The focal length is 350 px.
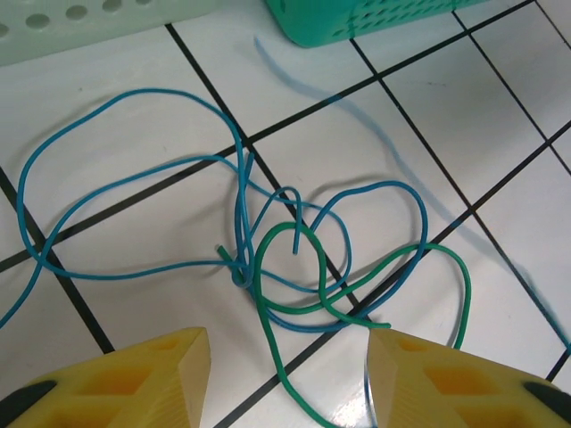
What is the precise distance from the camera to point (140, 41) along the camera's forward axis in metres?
0.17

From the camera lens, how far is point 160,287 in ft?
0.49

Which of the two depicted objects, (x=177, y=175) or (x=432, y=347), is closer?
(x=432, y=347)

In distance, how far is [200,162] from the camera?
0.552 feet

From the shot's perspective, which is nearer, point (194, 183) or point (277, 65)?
point (194, 183)

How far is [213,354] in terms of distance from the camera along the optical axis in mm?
148

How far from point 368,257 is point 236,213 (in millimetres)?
71

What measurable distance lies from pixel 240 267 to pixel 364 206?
0.08 meters

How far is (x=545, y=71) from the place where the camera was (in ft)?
0.90

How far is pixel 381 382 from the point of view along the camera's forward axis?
0.08 meters

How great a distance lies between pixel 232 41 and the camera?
0.19m

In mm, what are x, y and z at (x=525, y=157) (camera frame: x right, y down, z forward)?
(166, -40, 241)

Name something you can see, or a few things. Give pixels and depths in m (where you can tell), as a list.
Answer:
- white tiled table [464, 134]: 0.228 m
- blue cable [134, 94]

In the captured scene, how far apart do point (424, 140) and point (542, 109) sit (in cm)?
12.0

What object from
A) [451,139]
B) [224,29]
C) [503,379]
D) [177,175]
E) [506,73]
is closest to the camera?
[503,379]

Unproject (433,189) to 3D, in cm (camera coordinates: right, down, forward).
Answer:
(8.8, -1.6, 20.8)

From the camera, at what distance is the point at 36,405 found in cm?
5.8

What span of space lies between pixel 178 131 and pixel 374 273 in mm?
118
